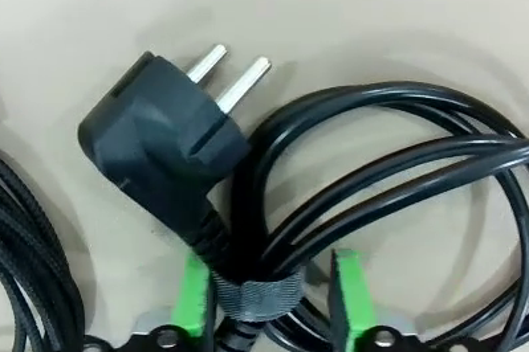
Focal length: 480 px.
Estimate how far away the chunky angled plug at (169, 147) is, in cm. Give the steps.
True size ≈ 4.0 cm
Edge pixels: (80, 127), (236, 162)
Size in pixels = √((236 − 80)² + (162 − 127)²) = 160 px
Distance from the camera = focal length × true size ÷ size in pixels = 480 × 4.0 ÷ 160 = 12.0 cm
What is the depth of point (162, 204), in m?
0.12
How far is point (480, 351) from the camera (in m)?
0.10
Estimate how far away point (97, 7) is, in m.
0.12
